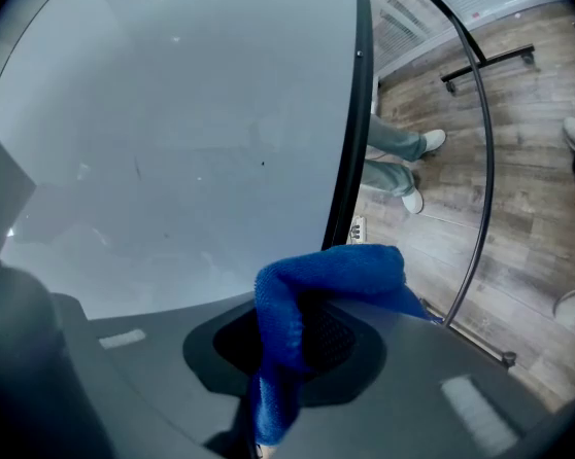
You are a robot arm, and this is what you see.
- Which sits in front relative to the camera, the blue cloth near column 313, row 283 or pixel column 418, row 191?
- the blue cloth near column 313, row 283
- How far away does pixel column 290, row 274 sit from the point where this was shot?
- approx. 83 mm
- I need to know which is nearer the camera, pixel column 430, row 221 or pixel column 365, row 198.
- pixel column 430, row 221
